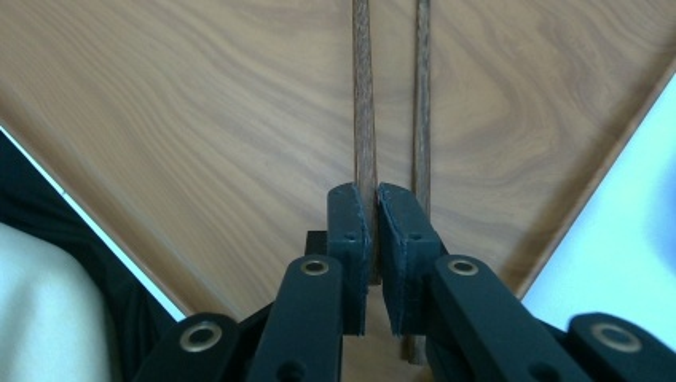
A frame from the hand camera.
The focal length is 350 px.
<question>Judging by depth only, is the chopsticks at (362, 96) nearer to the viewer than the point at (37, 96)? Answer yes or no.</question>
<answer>yes</answer>
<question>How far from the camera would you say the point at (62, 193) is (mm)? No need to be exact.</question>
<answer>146 millimeters</answer>
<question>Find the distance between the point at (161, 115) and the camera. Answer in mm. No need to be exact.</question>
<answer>156 millimeters</answer>
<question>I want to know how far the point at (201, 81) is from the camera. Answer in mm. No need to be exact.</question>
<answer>159 millimeters</answer>
